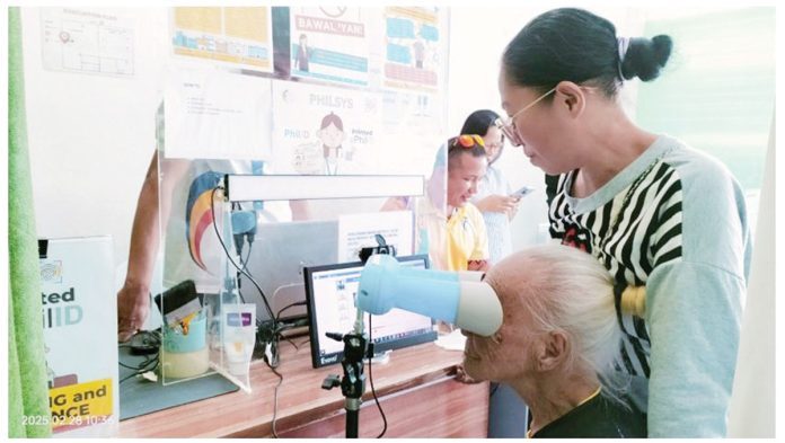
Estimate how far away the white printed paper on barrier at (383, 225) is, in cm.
181.2
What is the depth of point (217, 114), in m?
1.439
